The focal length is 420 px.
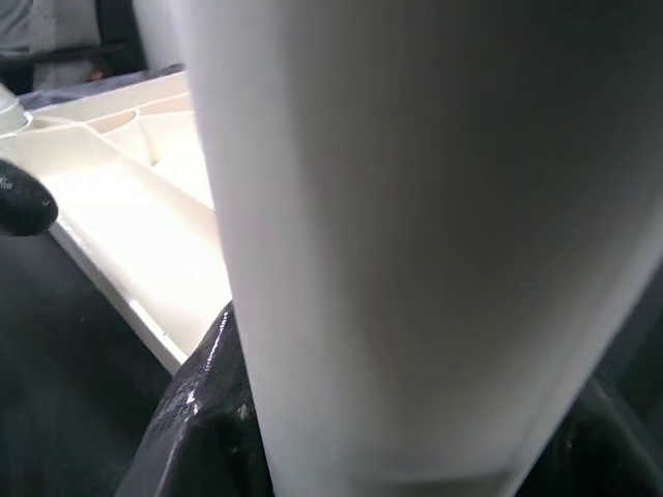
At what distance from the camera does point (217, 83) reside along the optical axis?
4.4cm

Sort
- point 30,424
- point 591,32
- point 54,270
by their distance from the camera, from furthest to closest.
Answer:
point 54,270
point 30,424
point 591,32

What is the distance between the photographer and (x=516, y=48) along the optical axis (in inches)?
1.46

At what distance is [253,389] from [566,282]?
0.04 metres

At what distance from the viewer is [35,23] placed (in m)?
0.91

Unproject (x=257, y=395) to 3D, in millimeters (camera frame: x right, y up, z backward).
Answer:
(-10, -21, -59)

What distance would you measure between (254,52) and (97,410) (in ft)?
0.43

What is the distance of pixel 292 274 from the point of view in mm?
51

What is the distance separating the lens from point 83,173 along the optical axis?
0.772ft

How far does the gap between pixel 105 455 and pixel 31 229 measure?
67mm

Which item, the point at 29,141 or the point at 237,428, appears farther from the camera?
the point at 29,141

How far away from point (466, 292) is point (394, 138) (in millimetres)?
20

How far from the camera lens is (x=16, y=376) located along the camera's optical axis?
0.458 feet

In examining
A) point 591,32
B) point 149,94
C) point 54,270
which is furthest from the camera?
point 149,94

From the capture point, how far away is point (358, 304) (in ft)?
0.16

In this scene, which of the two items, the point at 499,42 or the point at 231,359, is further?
the point at 231,359

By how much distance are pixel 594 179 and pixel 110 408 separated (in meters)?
0.14

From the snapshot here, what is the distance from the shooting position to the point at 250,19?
0.04 meters

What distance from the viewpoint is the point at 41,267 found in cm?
19.5

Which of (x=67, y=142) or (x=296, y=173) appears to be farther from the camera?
(x=67, y=142)

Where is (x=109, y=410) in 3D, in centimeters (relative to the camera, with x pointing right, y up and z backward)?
(-6.9, -5.2, -12.9)

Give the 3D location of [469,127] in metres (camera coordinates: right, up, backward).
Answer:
(0.013, 0.011, -0.040)
